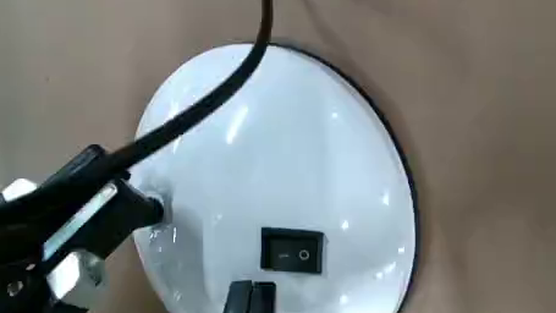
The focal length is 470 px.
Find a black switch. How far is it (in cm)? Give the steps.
Location: (292, 253)
Opposite edges: (290, 271), (293, 228)
Apparent size = sqrt((293 - 290)**2 + (271 - 228)**2) = 43 px
Physical size ~ 1.7 cm
Distance from the camera = focal length * physical size / apparent size = 470 * 1.7 / 43 = 18.6 cm
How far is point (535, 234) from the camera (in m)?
0.145
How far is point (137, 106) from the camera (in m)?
0.236
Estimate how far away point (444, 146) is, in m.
0.158
